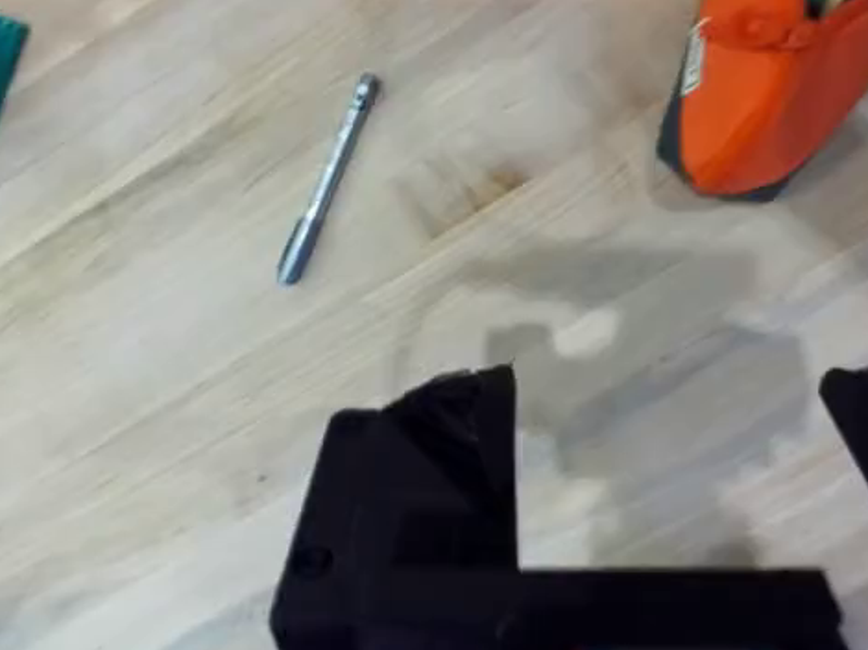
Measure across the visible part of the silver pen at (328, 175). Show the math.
Actual size ≈ 14.1 cm
Opposite edges: (284, 283), (370, 75)
Size in pixels = √((370 - 284)² + (283 - 75)²) = 225 px
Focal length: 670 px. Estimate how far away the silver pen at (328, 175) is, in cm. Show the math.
Depth = focal length · actual size / size in pixels = 670 · 14.1 / 225 = 42.0 cm
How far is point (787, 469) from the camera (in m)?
0.41
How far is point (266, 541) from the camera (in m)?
0.44
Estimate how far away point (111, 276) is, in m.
0.45
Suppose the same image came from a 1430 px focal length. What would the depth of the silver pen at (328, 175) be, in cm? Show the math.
Depth = focal length · actual size / size in pixels = 1430 · 14.1 / 225 = 89.6 cm
